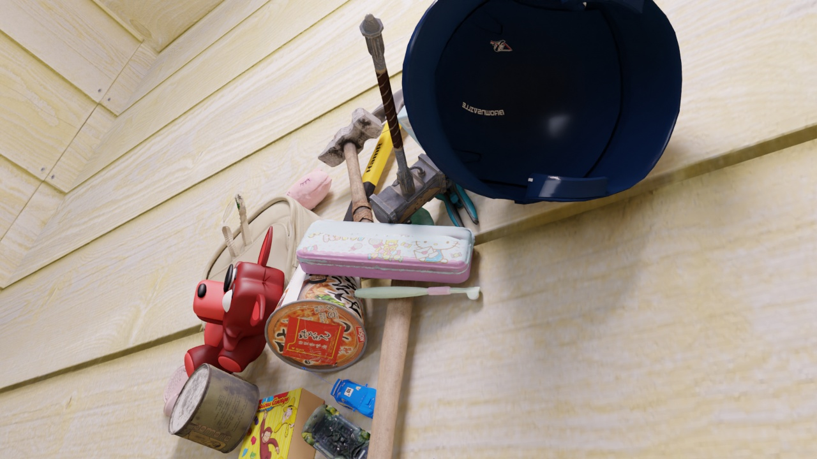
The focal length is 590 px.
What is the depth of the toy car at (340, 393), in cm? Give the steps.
Edge pixels: (302, 368), (375, 397)
Physical span across the view ≈ 9.0 cm
Span in pixels = sqrt((375 - 302)^2 + (397 - 368)^2) = 79 px
Distance from the camera = focal length * physical span / span in pixels = 590 * 9.0 / 79 = 67.2 cm
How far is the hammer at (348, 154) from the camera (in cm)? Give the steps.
Edge pixels: (364, 109), (353, 219)
Physical span across the view ≈ 16.4 cm
Span in pixels = sqrt((364 - 353)^2 + (219 - 109)^2) = 111 px
Distance from the camera = focal length * physical span / span in pixels = 590 * 16.4 / 111 = 87.2 cm
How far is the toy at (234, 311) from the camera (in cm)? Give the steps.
Edge pixels: (270, 226), (222, 370)
Physical span across the view ≈ 20.8 cm
Span in pixels = sqrt((270 - 222)^2 + (370 - 226)^2) = 152 px
Distance from the camera = focal length * physical span / span in pixels = 590 * 20.8 / 152 = 80.7 cm
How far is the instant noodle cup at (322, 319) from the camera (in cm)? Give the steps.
Edge pixels: (299, 266), (299, 368)
Physical span across the view ≈ 13.2 cm
Span in pixels = 368 - 266 = 102 px
Distance from the camera = focal length * physical span / span in pixels = 590 * 13.2 / 102 = 76.4 cm
